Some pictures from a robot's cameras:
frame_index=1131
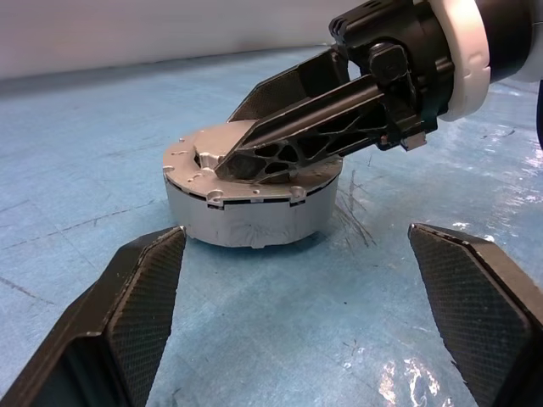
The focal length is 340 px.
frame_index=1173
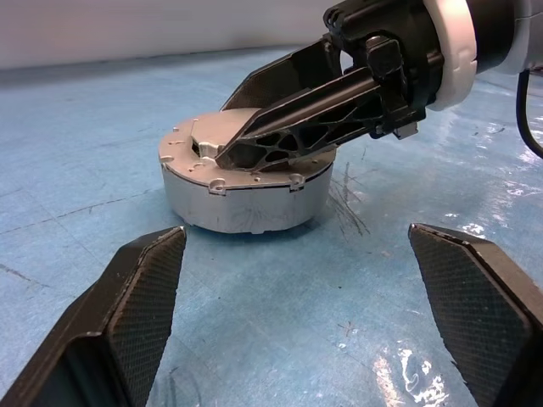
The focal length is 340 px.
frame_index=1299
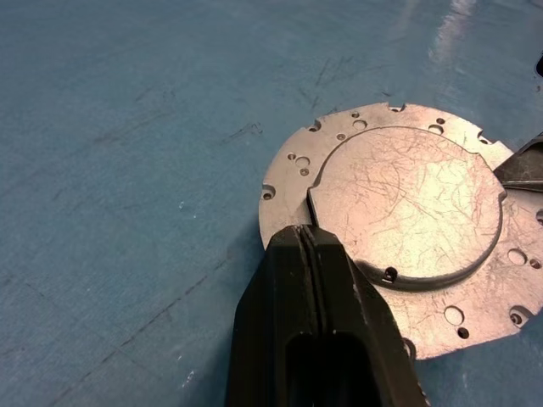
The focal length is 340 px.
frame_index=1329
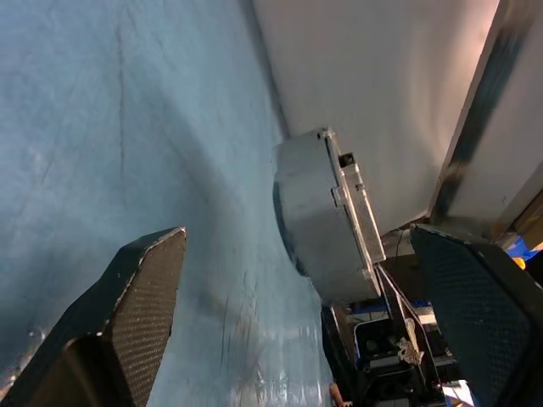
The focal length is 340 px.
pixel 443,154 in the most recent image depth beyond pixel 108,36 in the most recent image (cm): 73.0
